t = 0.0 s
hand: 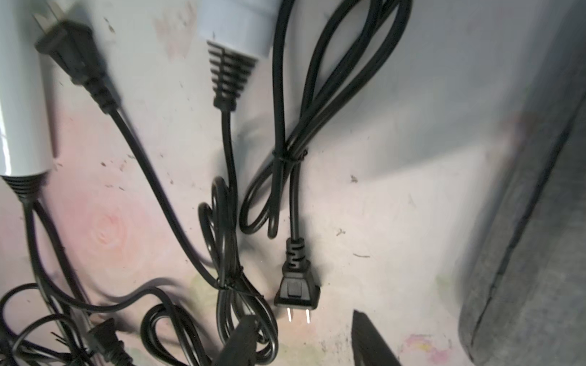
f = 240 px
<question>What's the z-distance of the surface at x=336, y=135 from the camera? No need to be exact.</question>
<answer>about 0.13 metres</answer>
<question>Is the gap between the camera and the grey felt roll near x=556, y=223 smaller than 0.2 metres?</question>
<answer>yes</answer>
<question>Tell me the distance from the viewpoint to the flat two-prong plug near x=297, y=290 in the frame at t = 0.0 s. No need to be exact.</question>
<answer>about 0.15 metres</answer>
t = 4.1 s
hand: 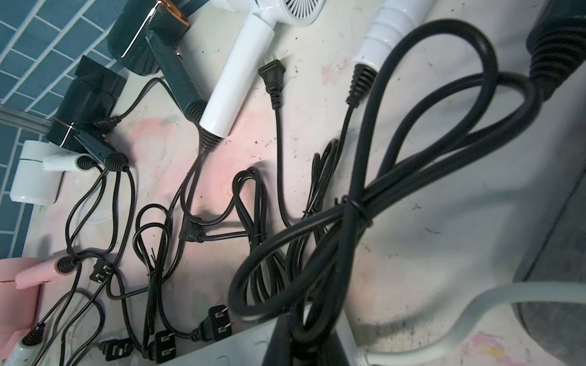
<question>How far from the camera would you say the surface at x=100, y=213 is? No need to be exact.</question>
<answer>about 0.42 metres</answer>
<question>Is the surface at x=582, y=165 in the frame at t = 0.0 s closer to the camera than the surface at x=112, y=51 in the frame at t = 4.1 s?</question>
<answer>yes</answer>
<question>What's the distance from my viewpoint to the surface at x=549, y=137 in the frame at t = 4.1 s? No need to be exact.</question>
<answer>about 0.14 metres</answer>
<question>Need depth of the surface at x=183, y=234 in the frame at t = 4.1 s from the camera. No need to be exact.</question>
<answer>about 0.27 metres</answer>
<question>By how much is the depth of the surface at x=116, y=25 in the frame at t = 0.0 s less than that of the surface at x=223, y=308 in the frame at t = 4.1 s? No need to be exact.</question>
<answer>0.09 metres</answer>
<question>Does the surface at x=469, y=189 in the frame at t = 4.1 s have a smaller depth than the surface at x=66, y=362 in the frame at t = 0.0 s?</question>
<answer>yes</answer>
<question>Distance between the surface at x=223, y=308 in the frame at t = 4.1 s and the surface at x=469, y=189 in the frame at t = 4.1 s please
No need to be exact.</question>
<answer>about 0.22 metres</answer>
